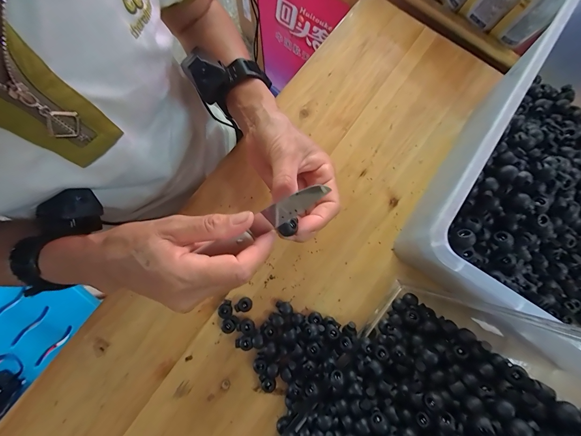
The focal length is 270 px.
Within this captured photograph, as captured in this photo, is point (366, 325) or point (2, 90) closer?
point (2, 90)

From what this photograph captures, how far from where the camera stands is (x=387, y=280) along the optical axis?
0.315m

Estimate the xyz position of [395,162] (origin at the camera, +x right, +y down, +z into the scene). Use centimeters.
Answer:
(13.6, -7.2, 34.3)

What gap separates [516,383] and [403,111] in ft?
1.018

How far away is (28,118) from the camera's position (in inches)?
6.85

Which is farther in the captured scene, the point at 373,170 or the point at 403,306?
the point at 373,170

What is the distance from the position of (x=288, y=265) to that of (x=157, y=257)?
0.164 m

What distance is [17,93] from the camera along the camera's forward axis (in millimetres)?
160

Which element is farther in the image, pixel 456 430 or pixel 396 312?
pixel 396 312

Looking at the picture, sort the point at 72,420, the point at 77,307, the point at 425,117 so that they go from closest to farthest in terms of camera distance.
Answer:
the point at 72,420 → the point at 425,117 → the point at 77,307

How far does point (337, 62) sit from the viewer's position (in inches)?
14.39

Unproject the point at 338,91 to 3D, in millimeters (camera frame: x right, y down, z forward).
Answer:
(64, -170, 359)

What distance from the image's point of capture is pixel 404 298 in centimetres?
28.7

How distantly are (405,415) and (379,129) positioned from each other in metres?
0.318

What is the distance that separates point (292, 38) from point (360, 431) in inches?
29.38

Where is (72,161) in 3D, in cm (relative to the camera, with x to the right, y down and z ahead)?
(-17.7, -4.6, 21.7)

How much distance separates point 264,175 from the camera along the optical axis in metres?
0.266

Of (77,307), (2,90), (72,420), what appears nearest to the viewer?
(2,90)

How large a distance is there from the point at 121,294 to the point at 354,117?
1.174 feet

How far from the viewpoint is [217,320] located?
30.0 cm

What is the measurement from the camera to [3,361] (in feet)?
1.843

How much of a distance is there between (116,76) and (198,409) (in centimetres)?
32.2

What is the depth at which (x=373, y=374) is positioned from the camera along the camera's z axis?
262 millimetres
